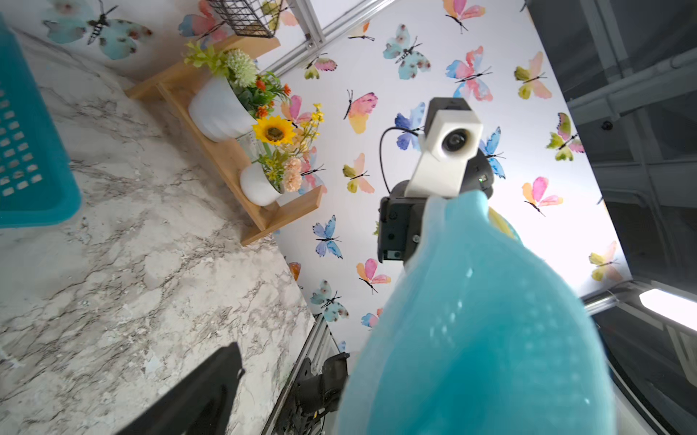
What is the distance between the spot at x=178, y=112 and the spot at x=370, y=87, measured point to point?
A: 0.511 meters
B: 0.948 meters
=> A
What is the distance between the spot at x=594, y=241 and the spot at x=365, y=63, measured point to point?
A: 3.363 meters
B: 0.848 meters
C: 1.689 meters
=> B
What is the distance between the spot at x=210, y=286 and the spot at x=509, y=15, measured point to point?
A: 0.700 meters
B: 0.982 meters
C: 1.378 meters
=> B
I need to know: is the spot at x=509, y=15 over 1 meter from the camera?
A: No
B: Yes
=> A
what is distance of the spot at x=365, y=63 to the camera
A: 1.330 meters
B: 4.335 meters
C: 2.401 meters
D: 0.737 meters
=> D
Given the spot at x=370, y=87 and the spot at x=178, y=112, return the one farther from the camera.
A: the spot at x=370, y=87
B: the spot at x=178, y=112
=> A
